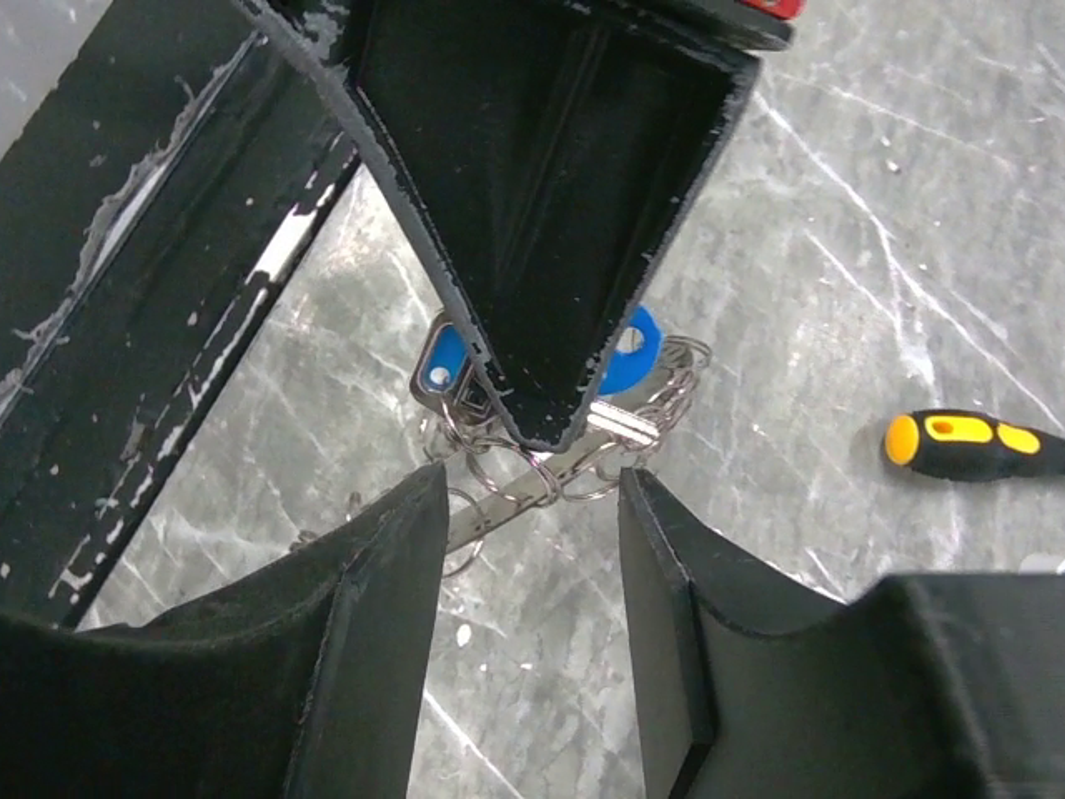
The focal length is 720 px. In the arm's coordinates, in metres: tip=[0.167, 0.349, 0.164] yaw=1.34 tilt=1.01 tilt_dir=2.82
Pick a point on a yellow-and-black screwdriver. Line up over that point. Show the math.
Yellow-and-black screwdriver: pixel (951, 445)
Where the gripper would land: (501, 490)
Offset right in the image ≈ 0.183 m
Offset up in the image ≈ 0.017 m
Image right, in the arm's axes = (cos(yaw), sin(yaw)) = (cos(1.34), sin(1.34)) = (0.229, 0.973)
Image up, in the arm's axes = (-sin(yaw), cos(yaw)) = (-0.973, 0.229)
Move = offset right * image right + offset up * image up = 0.183 * (0.229, 0.973) + 0.017 * (-0.973, 0.229) = (0.025, 0.182) m
Goal = tip + move = (0.167, 0.349) + (0.025, 0.182) = (0.192, 0.531) m
Distance to move = sqrt(0.025^2 + 0.182^2) = 0.184 m
Lined up before moving (within 0.02 m)? 0.184 >= 0.02, so no
